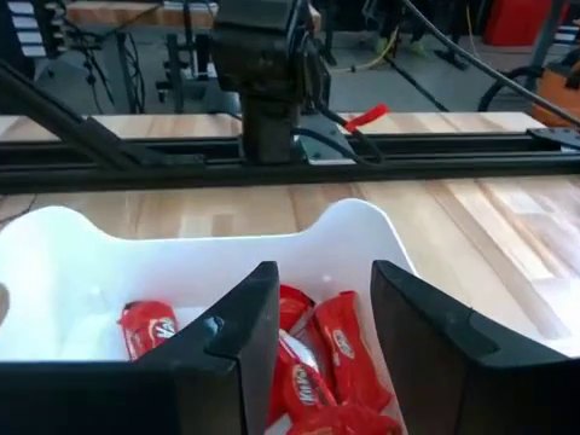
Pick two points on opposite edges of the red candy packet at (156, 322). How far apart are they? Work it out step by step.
Real span ≈ 2.9 cm
Edges: (124, 334), (174, 317)
Span in pixels = √((174 − 124)² + (334 − 317)²) = 53 px
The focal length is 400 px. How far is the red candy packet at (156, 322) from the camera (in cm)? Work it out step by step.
Distance from the camera = focal length × real span ÷ span in pixels = 400 × 2.9 ÷ 53 = 21.9 cm
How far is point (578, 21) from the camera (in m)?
4.544
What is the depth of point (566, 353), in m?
0.243
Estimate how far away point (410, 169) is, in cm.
40.5
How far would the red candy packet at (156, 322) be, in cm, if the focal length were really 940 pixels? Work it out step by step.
Distance from the camera = focal length × real span ÷ span in pixels = 940 × 2.9 ÷ 53 = 51.4 cm
